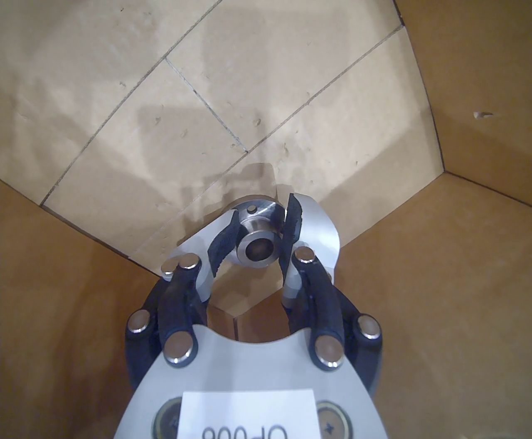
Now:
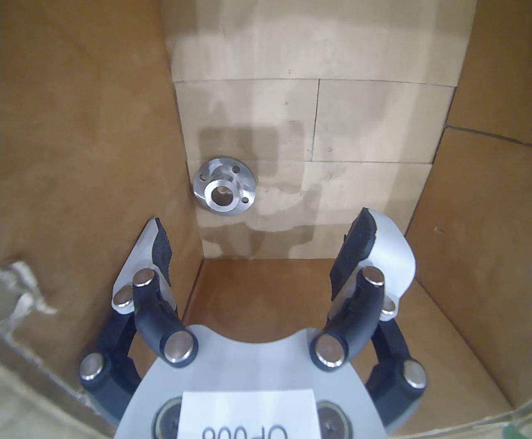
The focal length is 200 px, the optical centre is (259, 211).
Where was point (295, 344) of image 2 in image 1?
on the gripper
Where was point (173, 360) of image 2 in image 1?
on the gripper
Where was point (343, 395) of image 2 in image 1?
on the gripper
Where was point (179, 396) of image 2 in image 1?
on the gripper
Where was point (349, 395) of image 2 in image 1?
on the gripper
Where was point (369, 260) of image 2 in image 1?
moved
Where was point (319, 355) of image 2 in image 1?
on the gripper
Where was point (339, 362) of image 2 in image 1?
on the gripper
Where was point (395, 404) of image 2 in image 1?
on the gripper
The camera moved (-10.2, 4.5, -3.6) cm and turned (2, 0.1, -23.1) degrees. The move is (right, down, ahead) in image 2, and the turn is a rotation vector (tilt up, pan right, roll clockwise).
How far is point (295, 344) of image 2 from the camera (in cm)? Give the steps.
Match in image 1: it moves with the camera, so can't triangulate
Depth by eye ~ 5.9 cm
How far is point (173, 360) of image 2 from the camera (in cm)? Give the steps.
Match in image 1: it moves with the camera, so can't triangulate
Depth by eye ~ 5.2 cm
